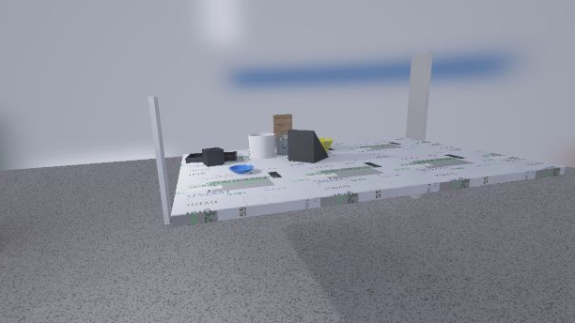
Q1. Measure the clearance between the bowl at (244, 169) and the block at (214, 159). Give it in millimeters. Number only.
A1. 110

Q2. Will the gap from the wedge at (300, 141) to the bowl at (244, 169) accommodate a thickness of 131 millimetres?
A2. Yes.

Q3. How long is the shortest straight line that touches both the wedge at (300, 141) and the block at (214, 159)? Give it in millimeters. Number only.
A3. 258

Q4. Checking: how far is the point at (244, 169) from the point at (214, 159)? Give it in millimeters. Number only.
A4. 155

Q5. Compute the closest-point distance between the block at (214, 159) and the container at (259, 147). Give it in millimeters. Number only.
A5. 139

